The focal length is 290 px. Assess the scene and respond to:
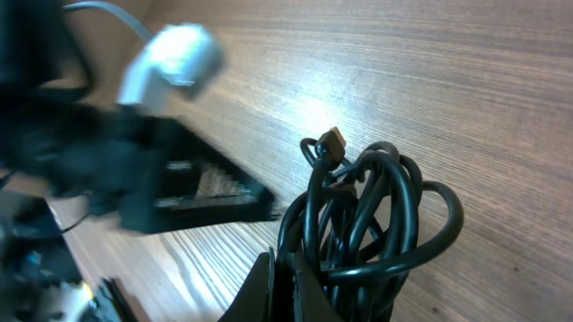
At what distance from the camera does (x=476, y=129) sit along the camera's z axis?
265mm

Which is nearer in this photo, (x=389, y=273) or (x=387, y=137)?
(x=389, y=273)

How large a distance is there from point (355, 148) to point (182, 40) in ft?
0.682

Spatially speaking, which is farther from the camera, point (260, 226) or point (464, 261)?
point (260, 226)

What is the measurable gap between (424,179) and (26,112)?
31.0cm

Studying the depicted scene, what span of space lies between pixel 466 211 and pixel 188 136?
9.33 inches

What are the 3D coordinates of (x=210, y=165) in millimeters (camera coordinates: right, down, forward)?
(-46, 3, 185)

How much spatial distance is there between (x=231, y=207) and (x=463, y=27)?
0.987 ft

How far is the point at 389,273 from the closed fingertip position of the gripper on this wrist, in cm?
3.5

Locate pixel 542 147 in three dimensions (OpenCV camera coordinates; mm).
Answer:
(213, -11, 236)

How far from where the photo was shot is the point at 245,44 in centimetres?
47.9

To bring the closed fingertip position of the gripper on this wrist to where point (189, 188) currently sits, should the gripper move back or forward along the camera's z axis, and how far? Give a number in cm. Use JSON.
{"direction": "forward", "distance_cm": 7.8}

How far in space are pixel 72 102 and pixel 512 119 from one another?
344 millimetres

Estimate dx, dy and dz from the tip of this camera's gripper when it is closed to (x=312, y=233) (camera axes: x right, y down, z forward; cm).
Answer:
(1.0, -0.9, 0.6)

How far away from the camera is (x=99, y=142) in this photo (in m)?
0.169

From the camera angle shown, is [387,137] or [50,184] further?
[387,137]

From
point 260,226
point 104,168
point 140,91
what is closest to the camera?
point 104,168

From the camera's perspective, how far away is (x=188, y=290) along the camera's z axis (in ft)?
1.283

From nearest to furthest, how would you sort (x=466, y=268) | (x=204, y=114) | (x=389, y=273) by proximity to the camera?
(x=389, y=273) → (x=466, y=268) → (x=204, y=114)

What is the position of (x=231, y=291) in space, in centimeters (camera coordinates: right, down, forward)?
(-6.4, 16.1, 35.4)

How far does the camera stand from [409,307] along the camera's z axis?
25.2cm

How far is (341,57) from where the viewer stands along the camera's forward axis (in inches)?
14.55

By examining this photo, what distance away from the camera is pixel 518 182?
0.780 feet

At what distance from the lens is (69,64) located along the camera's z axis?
0.180 meters

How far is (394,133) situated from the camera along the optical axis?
0.304 meters

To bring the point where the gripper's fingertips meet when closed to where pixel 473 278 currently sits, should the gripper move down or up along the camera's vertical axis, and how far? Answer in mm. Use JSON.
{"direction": "down", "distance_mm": 62}

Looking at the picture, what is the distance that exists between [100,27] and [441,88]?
2.370ft
